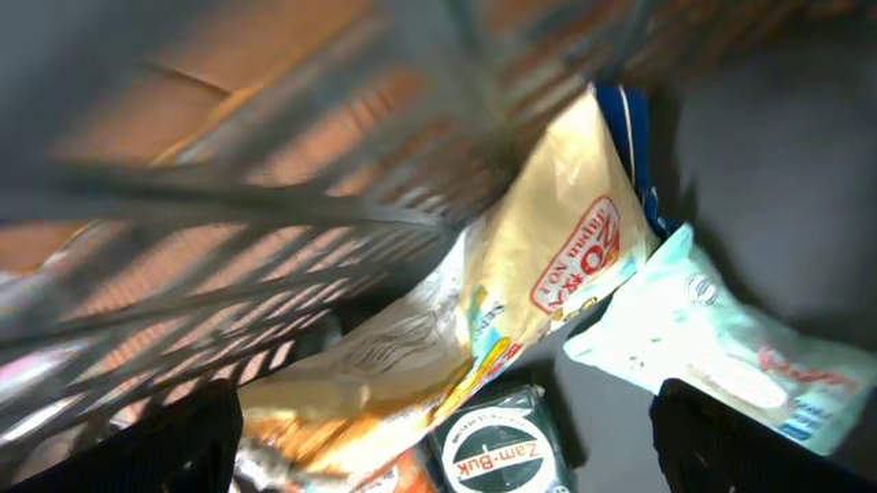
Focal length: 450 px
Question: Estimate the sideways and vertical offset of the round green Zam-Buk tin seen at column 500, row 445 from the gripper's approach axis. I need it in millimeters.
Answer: Right by 31 mm / down by 118 mm

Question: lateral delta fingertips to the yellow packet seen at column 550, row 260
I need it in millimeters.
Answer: Right by 33 mm

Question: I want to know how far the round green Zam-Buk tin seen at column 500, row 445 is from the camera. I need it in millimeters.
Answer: 226 mm

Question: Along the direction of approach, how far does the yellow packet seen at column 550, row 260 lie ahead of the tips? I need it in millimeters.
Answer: 45 mm

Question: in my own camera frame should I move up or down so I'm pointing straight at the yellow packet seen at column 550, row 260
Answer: Up

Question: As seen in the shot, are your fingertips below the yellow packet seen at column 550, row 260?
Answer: Yes

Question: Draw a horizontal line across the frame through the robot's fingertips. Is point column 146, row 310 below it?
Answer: No

